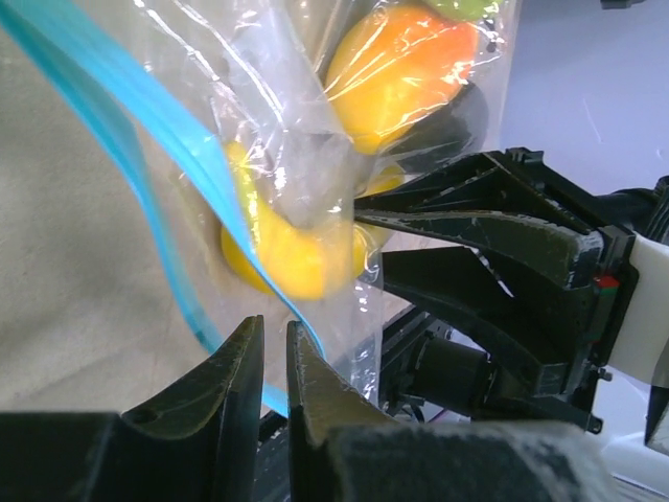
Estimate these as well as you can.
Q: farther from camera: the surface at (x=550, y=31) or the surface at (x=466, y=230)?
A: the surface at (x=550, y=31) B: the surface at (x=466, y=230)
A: A
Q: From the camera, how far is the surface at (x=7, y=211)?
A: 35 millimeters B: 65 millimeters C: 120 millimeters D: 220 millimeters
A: C
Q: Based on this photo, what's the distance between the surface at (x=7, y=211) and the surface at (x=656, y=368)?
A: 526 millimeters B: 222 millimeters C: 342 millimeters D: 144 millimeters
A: B
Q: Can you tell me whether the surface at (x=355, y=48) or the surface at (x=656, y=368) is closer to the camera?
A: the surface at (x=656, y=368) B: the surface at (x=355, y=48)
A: A
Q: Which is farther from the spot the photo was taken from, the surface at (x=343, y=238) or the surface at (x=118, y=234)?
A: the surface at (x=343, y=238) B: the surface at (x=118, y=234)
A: A
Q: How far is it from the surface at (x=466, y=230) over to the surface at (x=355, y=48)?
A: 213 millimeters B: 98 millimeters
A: B
